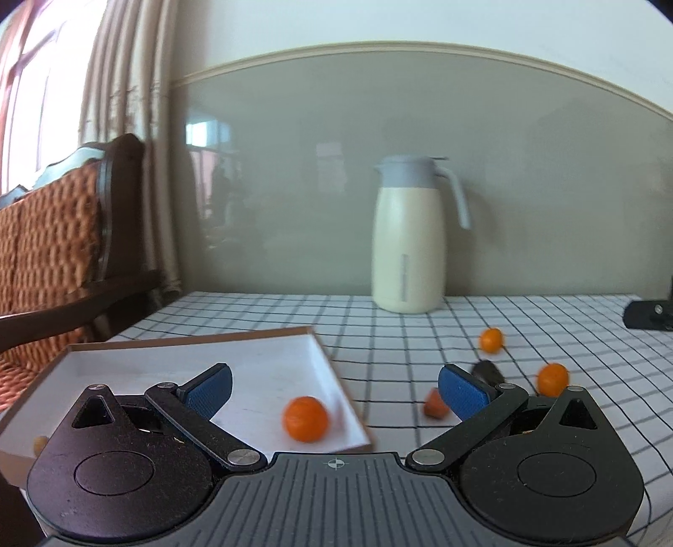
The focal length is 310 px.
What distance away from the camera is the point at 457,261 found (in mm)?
637

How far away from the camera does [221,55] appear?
603mm

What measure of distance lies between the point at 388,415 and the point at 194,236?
0.64 meters

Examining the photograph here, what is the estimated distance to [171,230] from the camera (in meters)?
0.70

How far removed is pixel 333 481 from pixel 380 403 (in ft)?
0.86

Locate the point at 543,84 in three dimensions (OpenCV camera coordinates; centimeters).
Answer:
(48.8, -48.5, 50.0)

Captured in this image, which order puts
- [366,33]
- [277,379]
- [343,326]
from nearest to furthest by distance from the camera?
[277,379], [343,326], [366,33]

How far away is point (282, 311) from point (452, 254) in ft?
1.22

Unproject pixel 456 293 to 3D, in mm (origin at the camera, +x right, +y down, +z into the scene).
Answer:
(262, 7, 652)

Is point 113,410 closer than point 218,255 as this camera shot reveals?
Yes

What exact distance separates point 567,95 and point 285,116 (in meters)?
0.69

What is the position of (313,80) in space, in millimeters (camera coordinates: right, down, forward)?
(-49, -465, 584)

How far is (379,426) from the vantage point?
10.53 inches

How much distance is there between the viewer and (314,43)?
0.57 metres

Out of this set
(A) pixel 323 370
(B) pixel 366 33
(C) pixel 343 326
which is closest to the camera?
(A) pixel 323 370

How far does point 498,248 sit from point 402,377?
43.1 cm

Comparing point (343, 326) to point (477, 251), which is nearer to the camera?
point (343, 326)

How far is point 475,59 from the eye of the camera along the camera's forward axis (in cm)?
51.6

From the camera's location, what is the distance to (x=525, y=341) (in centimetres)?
40.4

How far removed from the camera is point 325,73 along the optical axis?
576 mm

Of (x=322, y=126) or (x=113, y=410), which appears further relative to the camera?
(x=322, y=126)

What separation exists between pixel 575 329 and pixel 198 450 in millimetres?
566

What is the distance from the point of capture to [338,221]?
0.66 metres
